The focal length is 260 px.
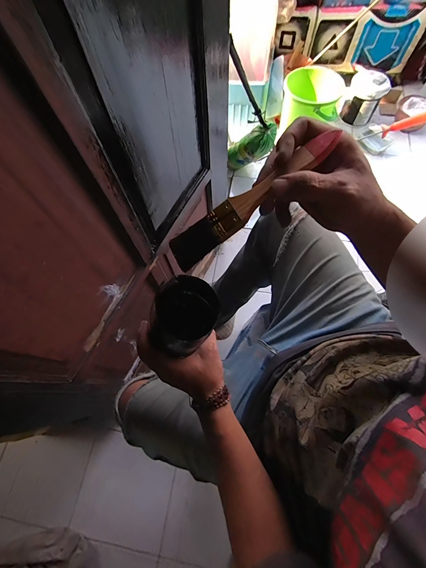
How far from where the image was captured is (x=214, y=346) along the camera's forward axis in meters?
0.367

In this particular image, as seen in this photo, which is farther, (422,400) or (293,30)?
(293,30)

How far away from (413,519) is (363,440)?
0.208ft

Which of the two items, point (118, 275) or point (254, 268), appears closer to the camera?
point (118, 275)

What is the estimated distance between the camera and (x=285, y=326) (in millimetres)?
477

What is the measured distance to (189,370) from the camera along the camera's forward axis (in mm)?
347

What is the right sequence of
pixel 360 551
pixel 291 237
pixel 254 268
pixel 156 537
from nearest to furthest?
pixel 360 551
pixel 291 237
pixel 254 268
pixel 156 537

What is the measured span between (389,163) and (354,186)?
60.66 inches

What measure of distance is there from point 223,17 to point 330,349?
0.616 metres

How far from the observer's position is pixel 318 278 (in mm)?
499

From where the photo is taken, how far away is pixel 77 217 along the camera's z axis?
0.338 meters

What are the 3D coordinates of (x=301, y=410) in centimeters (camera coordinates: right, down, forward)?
(10.5, 14.9, 31.2)

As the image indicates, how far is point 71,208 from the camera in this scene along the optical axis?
1.069 feet

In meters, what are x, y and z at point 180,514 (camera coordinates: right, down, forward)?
(-0.105, 0.748, 0.854)

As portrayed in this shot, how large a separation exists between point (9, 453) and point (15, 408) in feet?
2.218

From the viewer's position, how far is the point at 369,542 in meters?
0.182

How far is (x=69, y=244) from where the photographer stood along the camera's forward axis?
35.7cm

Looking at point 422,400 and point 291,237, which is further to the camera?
point 291,237

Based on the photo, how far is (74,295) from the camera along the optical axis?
0.403 meters

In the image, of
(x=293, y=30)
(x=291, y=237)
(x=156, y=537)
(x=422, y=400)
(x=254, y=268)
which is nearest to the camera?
(x=422, y=400)

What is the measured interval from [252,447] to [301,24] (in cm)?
192.4

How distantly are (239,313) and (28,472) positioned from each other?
972mm

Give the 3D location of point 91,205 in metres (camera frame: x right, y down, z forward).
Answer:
(-0.165, -0.107, 0.357)
